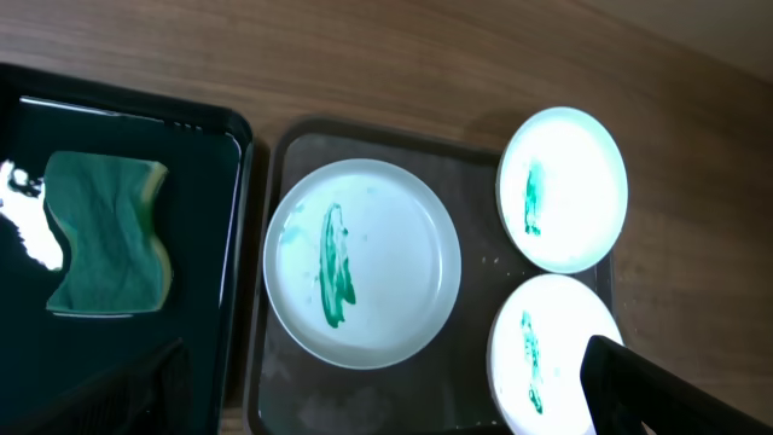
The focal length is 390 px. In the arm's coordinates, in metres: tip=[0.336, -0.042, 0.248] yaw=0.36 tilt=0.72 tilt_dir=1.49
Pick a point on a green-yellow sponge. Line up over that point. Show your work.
Green-yellow sponge: pixel (100, 186)
Spot straight below the gripper: (280, 310)
Gap right in the image ≈ -0.131 m
Gap up in the image ≈ 0.087 m
Image right, in the arm's axes = (cos(yaw), sin(yaw)) = (cos(0.36), sin(0.36)) = (0.936, 0.352)
Image up, in the arm's axes = (-sin(yaw), cos(yaw)) = (-0.352, 0.936)
Move = gap right × image right + gap up × image up = -0.131 × (0.936, 0.352) + 0.087 × (-0.352, 0.936) = (-0.153, 0.035) m
Goal = tip + move = (0.336, -0.042) + (-0.153, 0.035) = (0.183, -0.007) m
Distance to move = √((-0.153)² + 0.035²) = 0.157 m
Lined up before the move (within 0.02 m)? 0.157 ≥ 0.02, so no
